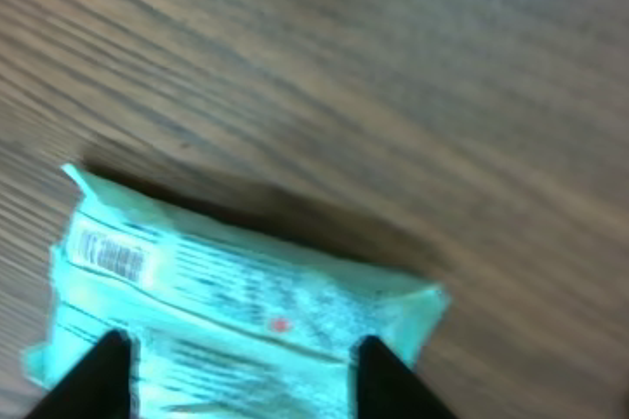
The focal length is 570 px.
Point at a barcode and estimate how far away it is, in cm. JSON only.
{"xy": [103, 252], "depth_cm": 17.5}
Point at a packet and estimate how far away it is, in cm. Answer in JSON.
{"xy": [247, 312], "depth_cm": 17.7}
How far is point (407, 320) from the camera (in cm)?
17.4
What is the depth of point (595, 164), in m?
0.177
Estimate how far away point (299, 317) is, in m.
0.175
